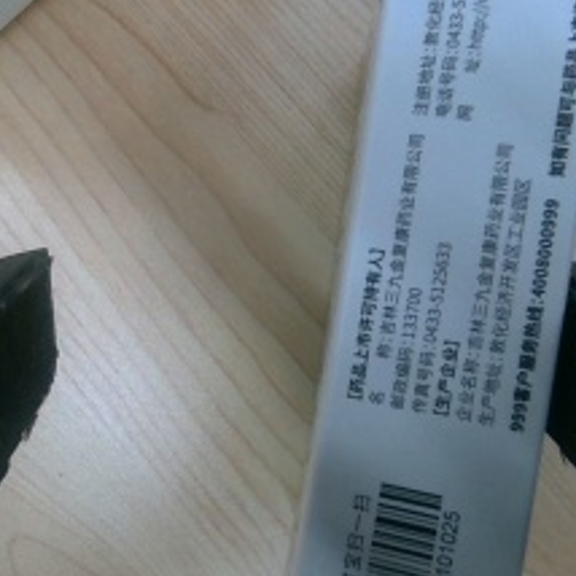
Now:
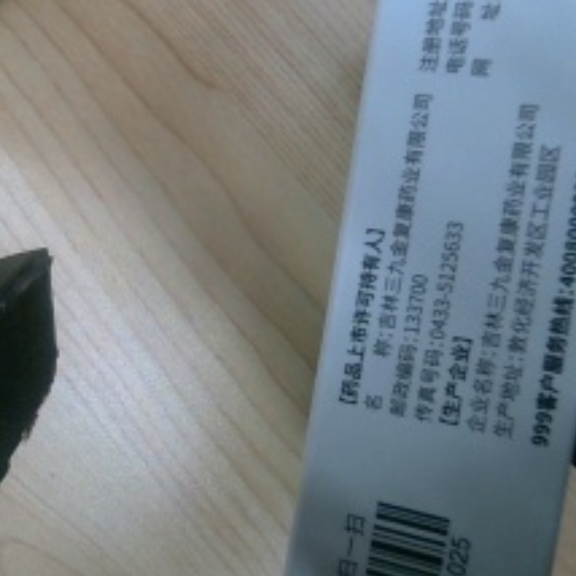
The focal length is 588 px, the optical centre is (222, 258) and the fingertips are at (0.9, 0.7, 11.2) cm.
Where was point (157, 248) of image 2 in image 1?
[159, 260]
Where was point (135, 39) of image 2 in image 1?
[138, 64]
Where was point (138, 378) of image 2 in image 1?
[142, 381]
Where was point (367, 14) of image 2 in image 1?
[353, 46]
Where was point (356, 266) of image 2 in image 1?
[360, 281]
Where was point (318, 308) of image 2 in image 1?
[314, 316]
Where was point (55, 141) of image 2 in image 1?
[62, 159]
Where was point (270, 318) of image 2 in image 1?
[266, 325]
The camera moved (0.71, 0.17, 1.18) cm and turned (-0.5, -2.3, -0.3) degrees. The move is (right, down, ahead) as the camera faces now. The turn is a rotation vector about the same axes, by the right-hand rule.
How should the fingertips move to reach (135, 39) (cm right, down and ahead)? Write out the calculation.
Match in image 1: (138, 64)
Lens distortion: small
With the camera's turn undone = (138, 64) rotated by (0.5, 2.3, 0.3) degrees = (163, 59)
Disparity in x = 163 - 135 = 28 px
Pixels from centre = 163 - 222 = -59 px
Depth = (focal length * move right - pixels from centre * move ahead) / disparity = (588 * 0.71 - (-59) * 1.18) / 28 = (417.48 - (-69.62)) / 28 = 487.1 / 28 = 17.4 cm
Right of the camera = (x - centre x) * depth / focal length = (135 - 222) * 17.4 / 588 = -2.6 cm
Down from the camera = (y - centre y) * depth / focal length = (39 - 258) * 17.4 / 588 = -6.5 cm
From the fingertips = (right, down, depth) - fingertips = (-2.6, -6.5, 17.4) - (0.9, 0.7, 11.2) = (-3.5, -7.2, 6.2) cm
Between the fingers? no
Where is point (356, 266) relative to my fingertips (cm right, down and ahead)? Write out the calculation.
Match in image 1: (360, 281)
Lens distortion: small
With the camera's turn undone = (360, 281) rotated by (0.5, 2.3, 0.3) degrees = (385, 277)
Disparity in x = 385 - 356 = 29 px
Pixels from centre = 385 - 222 = 163 px
Depth = (focal length * move right - pixels from centre * move ahead) / disparity = (588 * 0.71 - 163 * 1.18) / 29 = (417.48 - 192.34) / 29 = 225.14 / 29 = 7.8 cm
Right of the camera = (x - centre x) * depth / focal length = (356 - 222) * 7.8 / 588 = 1.8 cm
Down from the camera = (y - centre y) * depth / focal length = (266 - 258) * 7.8 / 588 = 0.1 cm
From the fingertips = (right, down, depth) - fingertips = (1.8, 0.1, 7.8) - (0.9, 0.7, 11.2) = (0.9, -0.6, -3.4) cm
Between the fingers? maybe
